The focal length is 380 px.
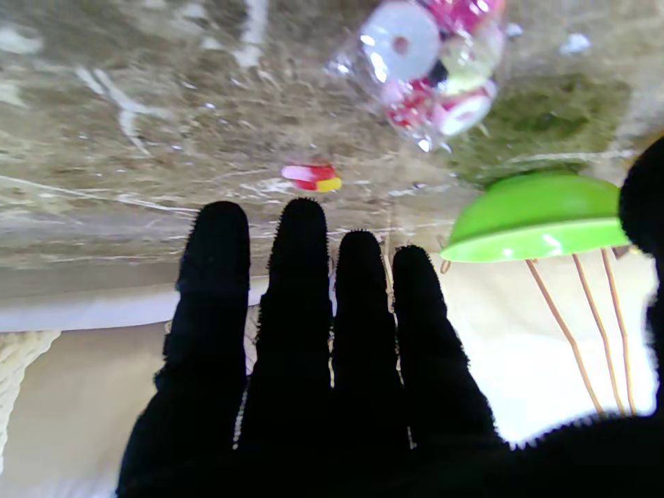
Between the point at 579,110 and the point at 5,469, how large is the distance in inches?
24.90

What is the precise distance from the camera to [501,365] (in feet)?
1.840

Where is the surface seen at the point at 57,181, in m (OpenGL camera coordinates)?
(-0.160, 0.040, -0.227)

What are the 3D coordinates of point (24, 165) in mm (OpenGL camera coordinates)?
(-161, 44, -205)

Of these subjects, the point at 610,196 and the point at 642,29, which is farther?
the point at 610,196

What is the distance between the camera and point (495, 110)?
0.554ft

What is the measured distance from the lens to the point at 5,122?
16.4cm

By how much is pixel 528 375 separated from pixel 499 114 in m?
0.518

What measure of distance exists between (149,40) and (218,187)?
0.128 metres

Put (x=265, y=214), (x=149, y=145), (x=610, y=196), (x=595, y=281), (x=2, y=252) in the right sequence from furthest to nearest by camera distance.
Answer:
(x=595, y=281), (x=2, y=252), (x=265, y=214), (x=610, y=196), (x=149, y=145)

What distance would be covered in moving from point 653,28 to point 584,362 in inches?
24.37

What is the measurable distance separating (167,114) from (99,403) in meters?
0.463

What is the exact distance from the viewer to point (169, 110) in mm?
160

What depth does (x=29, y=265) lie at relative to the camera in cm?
48.0

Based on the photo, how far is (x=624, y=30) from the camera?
12.2cm

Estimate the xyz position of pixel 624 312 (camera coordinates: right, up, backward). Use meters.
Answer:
(0.535, -0.117, -0.661)

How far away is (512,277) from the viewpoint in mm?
645

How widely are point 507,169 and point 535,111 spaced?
0.238 feet

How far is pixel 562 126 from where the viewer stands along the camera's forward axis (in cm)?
18.6

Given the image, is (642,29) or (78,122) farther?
(78,122)

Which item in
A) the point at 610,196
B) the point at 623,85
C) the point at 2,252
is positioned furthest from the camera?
the point at 2,252

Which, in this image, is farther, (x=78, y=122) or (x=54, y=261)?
(x=54, y=261)

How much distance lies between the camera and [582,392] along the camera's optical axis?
571 mm
